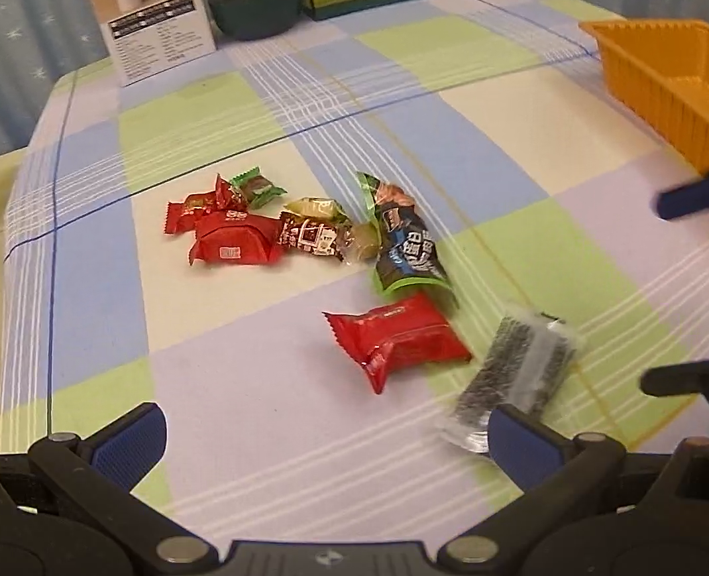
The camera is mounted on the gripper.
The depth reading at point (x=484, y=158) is 37.8 centimeters.
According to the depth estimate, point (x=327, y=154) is 40.1 centimeters from the camera.
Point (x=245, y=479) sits 23.4 centimeters from the camera.
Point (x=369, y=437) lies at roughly 24.3 centimeters from the camera.
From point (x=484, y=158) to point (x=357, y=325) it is 20.2 centimeters.
